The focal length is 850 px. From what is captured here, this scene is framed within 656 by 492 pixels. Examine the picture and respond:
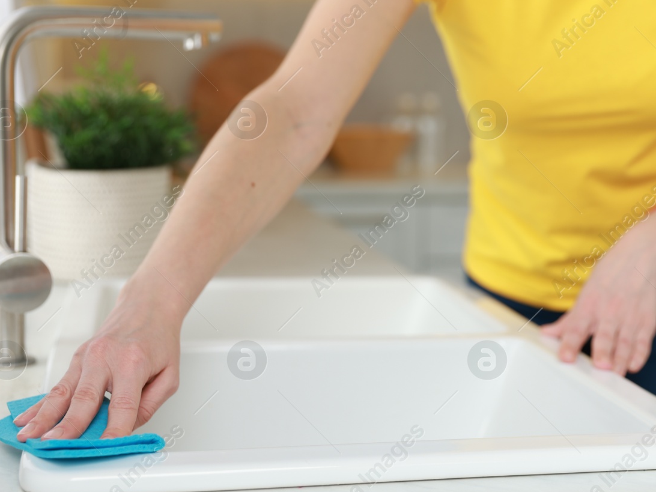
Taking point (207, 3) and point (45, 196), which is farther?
point (207, 3)

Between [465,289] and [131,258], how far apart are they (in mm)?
423

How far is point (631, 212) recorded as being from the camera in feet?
3.23

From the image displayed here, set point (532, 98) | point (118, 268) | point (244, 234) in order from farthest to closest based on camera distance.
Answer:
point (118, 268)
point (532, 98)
point (244, 234)

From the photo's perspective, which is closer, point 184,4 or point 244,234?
point 244,234

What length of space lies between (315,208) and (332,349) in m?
1.84

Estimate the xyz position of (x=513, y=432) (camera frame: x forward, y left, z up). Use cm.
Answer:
(73, -16, -16)

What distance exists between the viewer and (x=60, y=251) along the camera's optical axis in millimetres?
1096

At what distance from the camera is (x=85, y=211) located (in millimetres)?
1087

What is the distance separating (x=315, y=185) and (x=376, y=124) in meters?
0.67

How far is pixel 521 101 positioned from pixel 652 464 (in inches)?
19.7

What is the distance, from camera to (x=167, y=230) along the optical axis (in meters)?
0.69

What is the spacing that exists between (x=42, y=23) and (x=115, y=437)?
0.42 m

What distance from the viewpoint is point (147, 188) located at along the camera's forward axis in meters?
1.12

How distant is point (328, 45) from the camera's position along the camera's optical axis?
801 mm

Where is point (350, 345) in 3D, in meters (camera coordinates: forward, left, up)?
(0.77, -0.02, -0.09)

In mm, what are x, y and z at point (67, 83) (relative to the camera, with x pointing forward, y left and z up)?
(2538, 768, 480)

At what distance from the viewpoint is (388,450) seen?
1.65 ft

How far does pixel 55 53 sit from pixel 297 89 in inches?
79.1

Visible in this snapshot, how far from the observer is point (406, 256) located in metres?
2.53

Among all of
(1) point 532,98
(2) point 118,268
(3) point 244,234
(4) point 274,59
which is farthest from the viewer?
(4) point 274,59

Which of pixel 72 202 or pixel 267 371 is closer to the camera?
pixel 267 371

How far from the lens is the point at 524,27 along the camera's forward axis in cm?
89
